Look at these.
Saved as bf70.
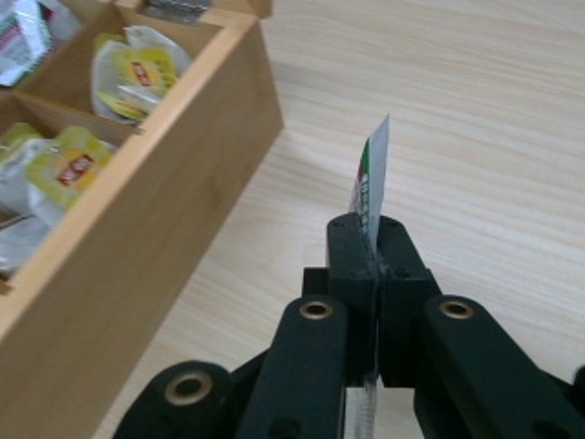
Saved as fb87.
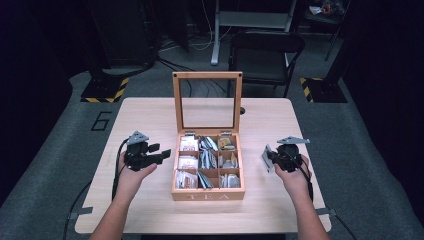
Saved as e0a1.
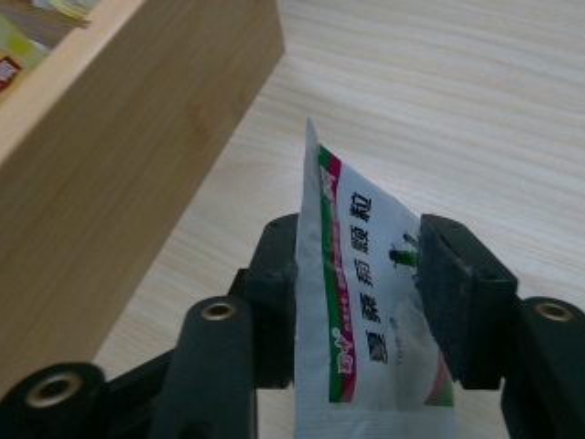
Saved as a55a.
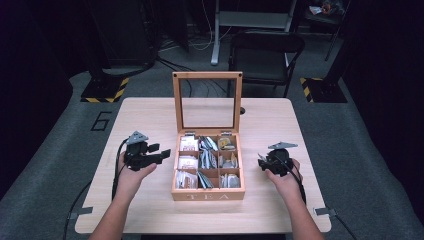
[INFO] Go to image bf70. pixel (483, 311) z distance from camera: 2.7 in
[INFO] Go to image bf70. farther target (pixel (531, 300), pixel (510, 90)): pixel (510, 90)
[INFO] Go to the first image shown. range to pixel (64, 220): 5.6 in
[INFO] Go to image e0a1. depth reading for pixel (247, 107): 7.4 in
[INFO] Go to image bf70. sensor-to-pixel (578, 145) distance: 8.4 in
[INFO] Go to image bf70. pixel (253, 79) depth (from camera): 7.9 in
